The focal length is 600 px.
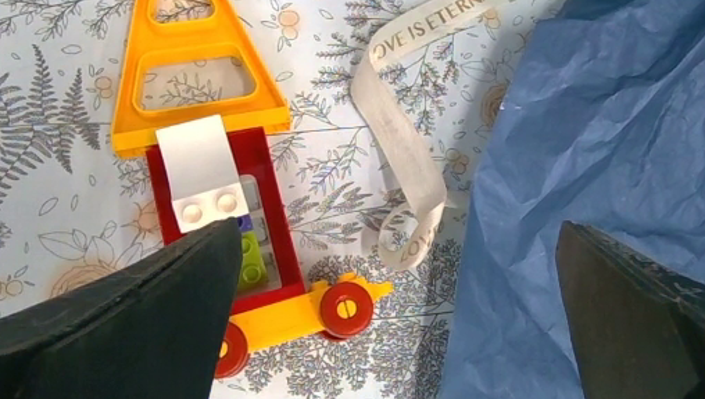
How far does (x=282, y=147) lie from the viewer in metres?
0.369

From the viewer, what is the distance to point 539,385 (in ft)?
1.194

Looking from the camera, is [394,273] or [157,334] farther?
[394,273]

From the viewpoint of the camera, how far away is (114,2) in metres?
0.365

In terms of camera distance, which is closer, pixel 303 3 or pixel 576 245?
pixel 576 245

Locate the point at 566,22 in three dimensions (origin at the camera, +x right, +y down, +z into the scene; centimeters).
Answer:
(13.4, -11.1, 35.6)

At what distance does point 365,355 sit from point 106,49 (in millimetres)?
238

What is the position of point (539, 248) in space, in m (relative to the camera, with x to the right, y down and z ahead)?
(0.120, 0.031, 0.374)

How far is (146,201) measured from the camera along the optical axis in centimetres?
35.3

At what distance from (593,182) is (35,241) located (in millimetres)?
335

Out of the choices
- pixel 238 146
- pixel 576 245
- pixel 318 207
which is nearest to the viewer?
pixel 576 245

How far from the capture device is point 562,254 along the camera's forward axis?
0.141 meters

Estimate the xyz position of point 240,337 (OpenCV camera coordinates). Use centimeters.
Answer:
(-5.3, 6.7, 30.1)

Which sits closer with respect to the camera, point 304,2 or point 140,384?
point 140,384

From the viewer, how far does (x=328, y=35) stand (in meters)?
0.383

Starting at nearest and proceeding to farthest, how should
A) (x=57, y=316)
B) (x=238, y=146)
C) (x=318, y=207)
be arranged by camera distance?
(x=57, y=316) → (x=238, y=146) → (x=318, y=207)

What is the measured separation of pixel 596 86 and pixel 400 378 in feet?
0.701

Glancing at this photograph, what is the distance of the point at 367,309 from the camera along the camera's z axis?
0.306 m

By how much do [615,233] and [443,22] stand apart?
184mm

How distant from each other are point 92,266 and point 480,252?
0.220 m

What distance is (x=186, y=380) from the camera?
0.120 m

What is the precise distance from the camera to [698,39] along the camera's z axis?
0.333 metres

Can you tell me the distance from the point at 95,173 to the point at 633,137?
0.334 metres
